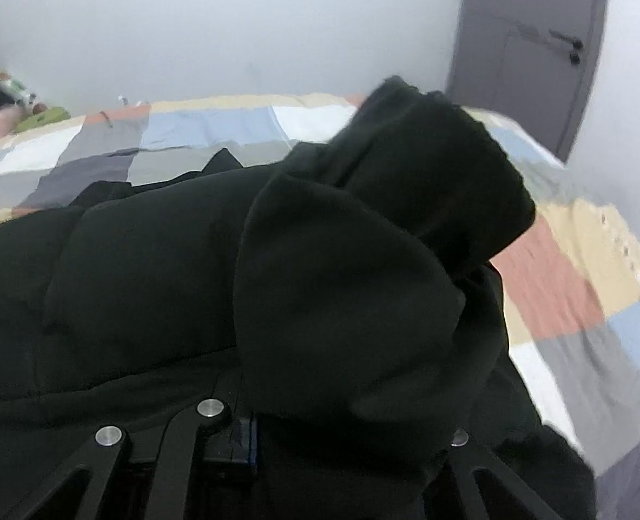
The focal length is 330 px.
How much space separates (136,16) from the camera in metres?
1.03

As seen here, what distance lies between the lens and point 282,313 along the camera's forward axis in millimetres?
84

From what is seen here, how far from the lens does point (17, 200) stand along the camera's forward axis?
35.9cm

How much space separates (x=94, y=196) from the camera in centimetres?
31.0

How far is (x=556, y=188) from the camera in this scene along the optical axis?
21.49 inches

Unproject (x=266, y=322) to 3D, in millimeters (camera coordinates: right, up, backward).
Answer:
(-13, -16, -84)

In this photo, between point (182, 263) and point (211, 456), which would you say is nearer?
point (211, 456)

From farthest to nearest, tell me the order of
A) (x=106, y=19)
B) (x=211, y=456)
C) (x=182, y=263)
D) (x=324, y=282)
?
(x=106, y=19)
(x=182, y=263)
(x=324, y=282)
(x=211, y=456)

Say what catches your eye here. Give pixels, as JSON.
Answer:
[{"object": "black jacket", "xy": [71, 300]}, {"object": "bed", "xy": [585, 305]}]

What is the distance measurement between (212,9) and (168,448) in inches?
64.98

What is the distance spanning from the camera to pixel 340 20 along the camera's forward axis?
1329mm

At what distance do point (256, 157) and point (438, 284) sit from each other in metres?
0.46

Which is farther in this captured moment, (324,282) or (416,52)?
(416,52)

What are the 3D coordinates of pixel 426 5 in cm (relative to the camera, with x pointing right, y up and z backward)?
(61.3, 133.3, -133.3)

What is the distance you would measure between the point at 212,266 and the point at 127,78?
1.64 metres

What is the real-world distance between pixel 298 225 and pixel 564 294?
42.2 centimetres

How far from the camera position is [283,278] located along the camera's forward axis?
0.285 ft

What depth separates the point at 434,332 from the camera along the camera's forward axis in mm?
75
